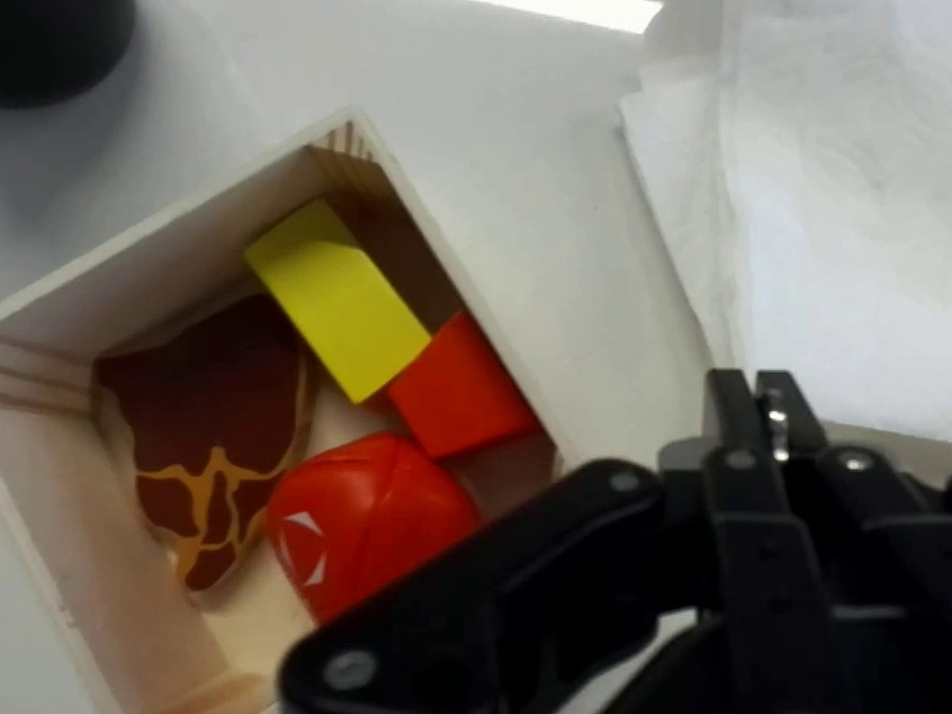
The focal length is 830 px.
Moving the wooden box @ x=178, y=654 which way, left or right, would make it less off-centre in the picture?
Right.

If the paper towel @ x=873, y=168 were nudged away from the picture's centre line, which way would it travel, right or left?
Right.

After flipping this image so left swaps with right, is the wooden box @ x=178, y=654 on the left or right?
Right.

